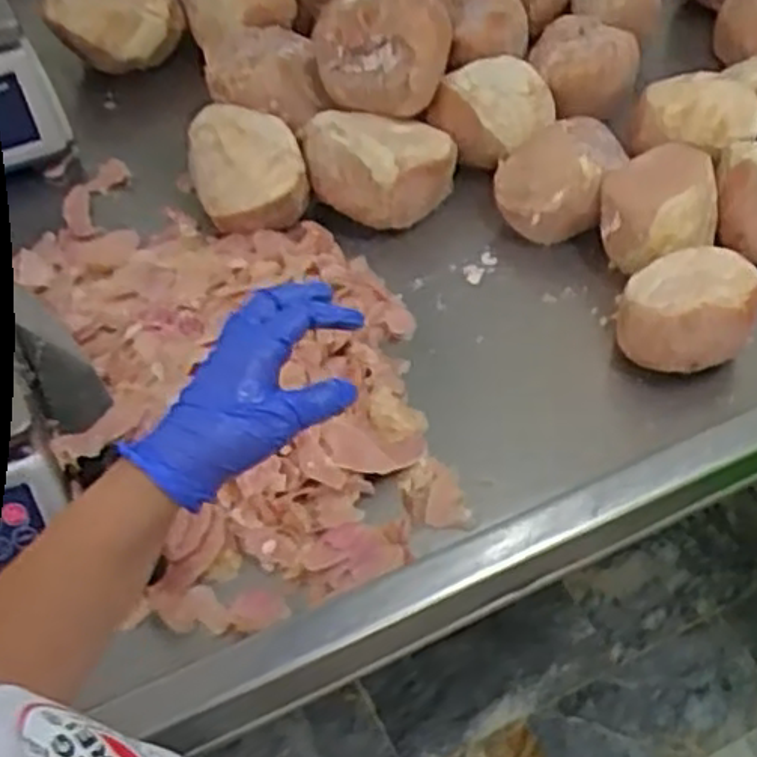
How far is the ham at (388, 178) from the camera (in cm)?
97.8
